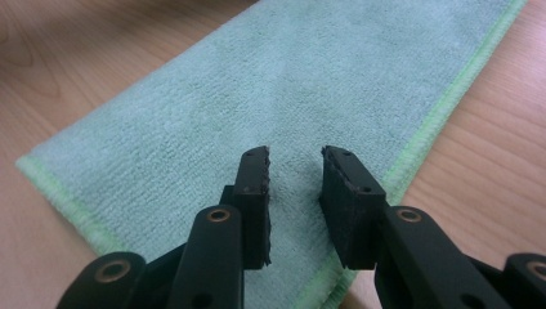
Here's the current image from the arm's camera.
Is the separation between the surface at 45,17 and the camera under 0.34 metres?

Yes

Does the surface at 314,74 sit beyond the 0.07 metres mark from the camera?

Yes

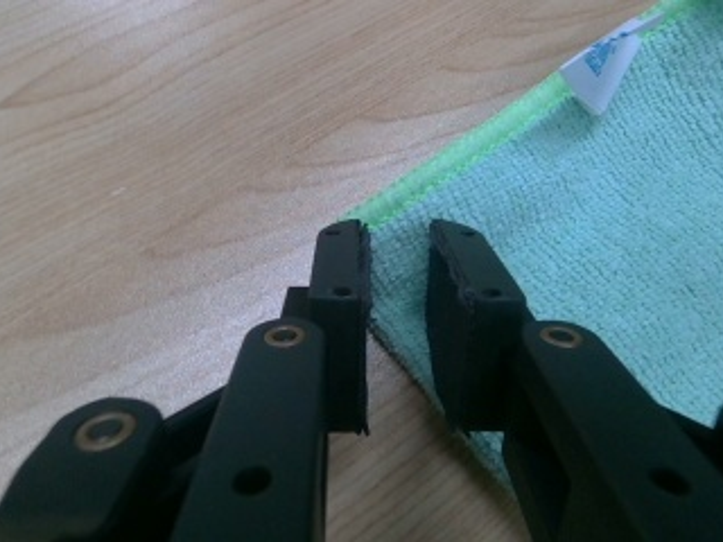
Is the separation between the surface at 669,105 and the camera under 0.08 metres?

No

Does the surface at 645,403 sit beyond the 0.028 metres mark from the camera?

Yes

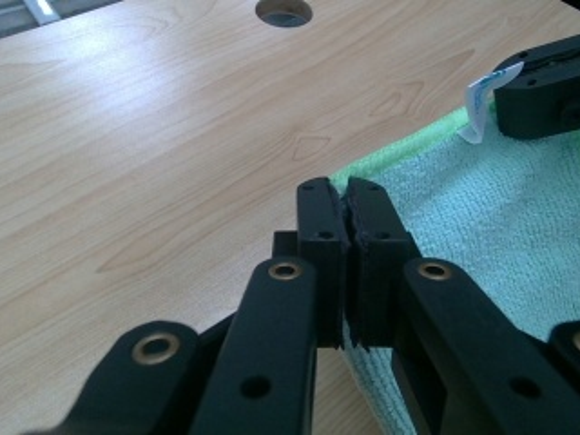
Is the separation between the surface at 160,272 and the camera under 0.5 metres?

Yes

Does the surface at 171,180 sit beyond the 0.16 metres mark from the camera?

Yes

